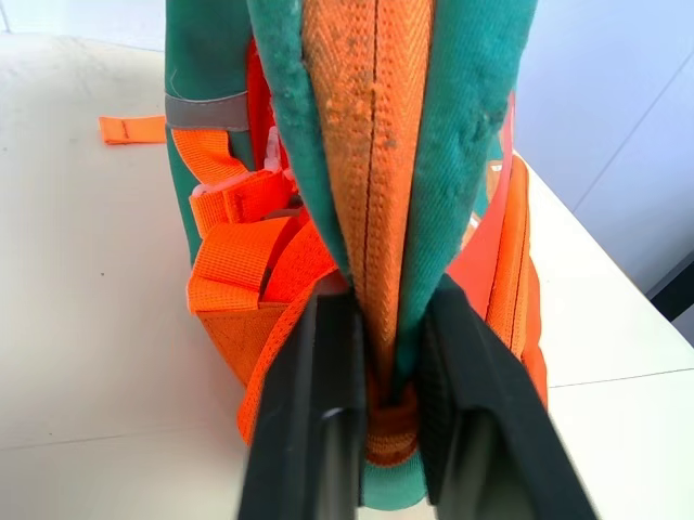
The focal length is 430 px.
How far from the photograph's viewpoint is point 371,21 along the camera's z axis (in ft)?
0.20

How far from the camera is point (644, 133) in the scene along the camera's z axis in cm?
67.9

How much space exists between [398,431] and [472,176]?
4.5 centimetres

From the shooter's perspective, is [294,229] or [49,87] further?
[49,87]

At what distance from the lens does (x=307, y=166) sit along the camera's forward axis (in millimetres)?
67

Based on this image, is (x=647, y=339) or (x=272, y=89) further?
(x=647, y=339)

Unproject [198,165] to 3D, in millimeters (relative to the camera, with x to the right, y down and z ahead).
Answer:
(-57, -38, 171)

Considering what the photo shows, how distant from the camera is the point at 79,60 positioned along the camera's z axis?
0.40 m

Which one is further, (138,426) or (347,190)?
(138,426)

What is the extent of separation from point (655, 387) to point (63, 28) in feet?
1.78

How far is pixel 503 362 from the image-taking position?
6.1 centimetres

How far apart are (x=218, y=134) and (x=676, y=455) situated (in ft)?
0.93

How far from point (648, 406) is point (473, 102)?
0.27 m

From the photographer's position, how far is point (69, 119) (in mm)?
330

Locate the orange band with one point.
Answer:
(373,163)

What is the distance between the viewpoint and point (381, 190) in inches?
2.48

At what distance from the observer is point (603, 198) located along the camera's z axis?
0.75 metres

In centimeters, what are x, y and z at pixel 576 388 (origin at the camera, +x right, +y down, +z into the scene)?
(13.8, 7.6, 24.9)
